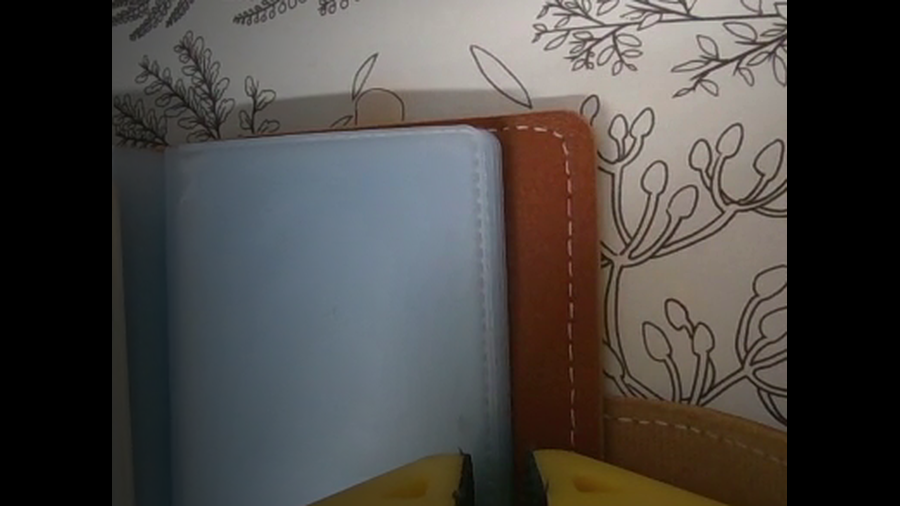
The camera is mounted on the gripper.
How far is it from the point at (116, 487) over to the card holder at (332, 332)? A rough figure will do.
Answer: Approx. 2 in.
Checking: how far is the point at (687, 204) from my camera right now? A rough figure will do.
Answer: Approx. 4 in.
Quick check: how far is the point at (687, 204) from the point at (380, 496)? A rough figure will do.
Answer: Approx. 2 in.
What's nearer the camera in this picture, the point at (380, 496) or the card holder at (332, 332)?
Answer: The point at (380, 496).
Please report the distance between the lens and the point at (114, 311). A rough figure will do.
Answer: Approx. 4 in.
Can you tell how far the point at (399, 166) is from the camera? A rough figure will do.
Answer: Approx. 4 in.
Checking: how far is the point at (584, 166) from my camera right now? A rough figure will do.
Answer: Approx. 4 in.
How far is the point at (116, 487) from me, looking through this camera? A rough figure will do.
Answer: Approx. 4 in.
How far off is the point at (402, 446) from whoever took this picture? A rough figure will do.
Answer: Approx. 4 in.
